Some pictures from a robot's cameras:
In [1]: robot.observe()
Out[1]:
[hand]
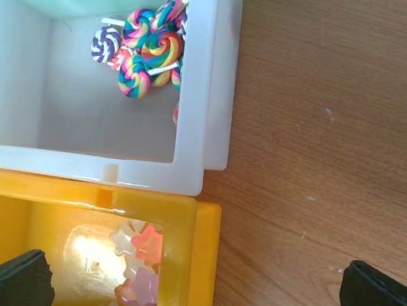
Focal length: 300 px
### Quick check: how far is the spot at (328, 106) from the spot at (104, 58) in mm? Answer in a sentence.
distance from the spot at (328, 106) to the spot at (104, 58) is roughly 141 mm

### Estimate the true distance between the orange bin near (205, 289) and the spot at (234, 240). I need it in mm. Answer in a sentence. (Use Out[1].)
The spot at (234, 240) lies at a distance from the orange bin near (205, 289) of about 32 mm.

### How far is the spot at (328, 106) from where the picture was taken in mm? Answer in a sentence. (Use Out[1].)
Measured from the camera, the spot at (328, 106) is 165 mm away.

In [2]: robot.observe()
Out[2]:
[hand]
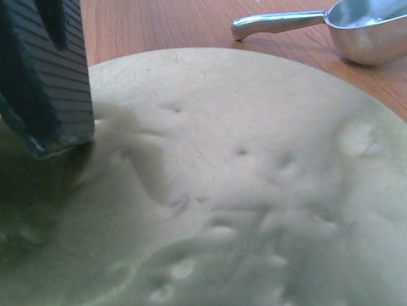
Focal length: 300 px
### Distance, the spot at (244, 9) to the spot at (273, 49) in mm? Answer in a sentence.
A straight line from the spot at (244, 9) to the spot at (273, 49) would be 83 mm long.

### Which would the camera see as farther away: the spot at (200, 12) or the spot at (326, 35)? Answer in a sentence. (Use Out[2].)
Of the pair the spot at (200, 12) and the spot at (326, 35), the one farther out is the spot at (200, 12).

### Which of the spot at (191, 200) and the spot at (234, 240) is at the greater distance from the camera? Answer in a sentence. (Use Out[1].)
When the spot at (191, 200) and the spot at (234, 240) are compared by camera distance, the farther is the spot at (234, 240).

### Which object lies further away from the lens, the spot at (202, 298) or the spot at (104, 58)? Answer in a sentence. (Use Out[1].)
For the spot at (202, 298) versus the spot at (104, 58), the deeper object is the spot at (104, 58).

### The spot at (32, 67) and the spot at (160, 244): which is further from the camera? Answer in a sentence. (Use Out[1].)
In terms of distance to the camera, between the spot at (32, 67) and the spot at (160, 244) the larger belongs to the spot at (32, 67).

